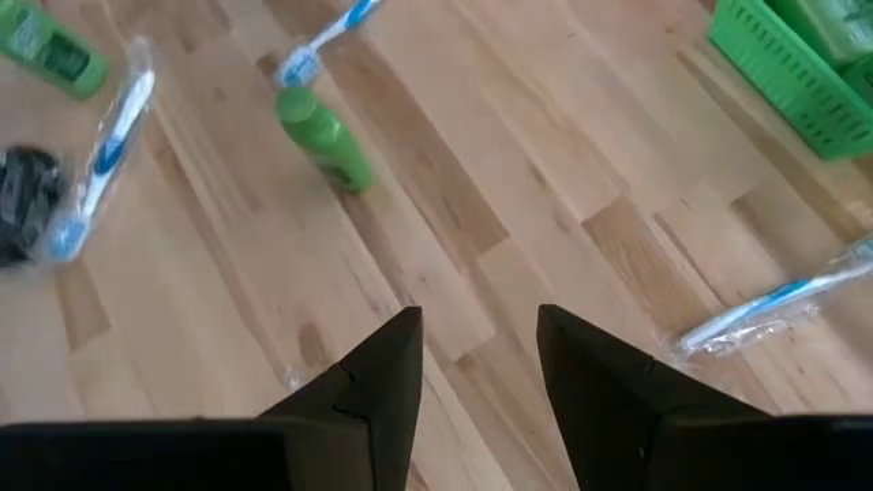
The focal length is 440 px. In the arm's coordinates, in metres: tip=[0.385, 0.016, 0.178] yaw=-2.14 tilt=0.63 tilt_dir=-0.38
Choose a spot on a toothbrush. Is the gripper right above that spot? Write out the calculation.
Toothbrush: pixel (68, 237)
Where the gripper would land: (501, 346)
Offset right in the picture ≈ -0.303 m
Offset up in the picture ≈ 0.074 m
Picture right, in the arm's axes = (cos(yaw), sin(yaw)) = (cos(-2.14), sin(-2.14)) = (-0.539, -0.842)
Picture up, in the arm's axes = (-sin(yaw), cos(yaw)) = (0.842, -0.539)
Move = offset right × picture right + offset up × picture up = -0.303 × (-0.539, -0.842) + 0.074 × (0.842, -0.539) = (0.226, 0.215) m
Target = tip + move = (0.385, 0.016) + (0.226, 0.215) = (0.611, 0.231) m
Distance to move = √(0.226² + 0.215²) = 0.312 m
Lined up (within 0.02 m)? 0.312 ≥ 0.02, so no
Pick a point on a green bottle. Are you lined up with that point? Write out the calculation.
Green bottle: pixel (317, 130)
Where the gripper would land: (501, 346)
Offset right in the picture ≈ -0.093 m
Offset up in the picture ≈ 0.110 m
Picture right, in the arm's axes = (cos(yaw), sin(yaw)) = (cos(-2.14), sin(-2.14)) = (-0.539, -0.842)
Picture up, in the arm's axes = (-sin(yaw), cos(yaw)) = (0.842, -0.539)
Move = offset right × picture right + offset up × picture up = -0.093 × (-0.539, -0.842) + 0.110 × (0.842, -0.539) = (0.143, 0.019) m
Target = tip + move = (0.385, 0.016) + (0.143, 0.019) = (0.528, 0.035) m
Distance to move = √(0.143² + 0.019²) = 0.144 m
Lined up (within 0.02 m)? 0.144 ≥ 0.02, so no
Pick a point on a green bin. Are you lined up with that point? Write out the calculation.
Green bin: pixel (801, 86)
Where the gripper would land: (501, 346)
Offset right in the picture ≈ 0.196 m
Offset up in the picture ≈ 0.160 m
Picture right, in the arm's axes = (cos(yaw), sin(yaw)) = (cos(-2.14), sin(-2.14)) = (-0.539, -0.842)
Picture up, in the arm's axes = (-sin(yaw), cos(yaw)) = (0.842, -0.539)
Move = offset right × picture right + offset up × picture up = 0.196 × (-0.539, -0.842) + 0.160 × (0.842, -0.539) = (0.029, -0.251) m
Target = tip + move = (0.385, 0.016) + (0.029, -0.251) = (0.414, -0.235) m
Distance to move = √(0.029² + (-0.251)²) = 0.253 m
Lined up (within 0.02 m)? 0.253 ≥ 0.02, so no
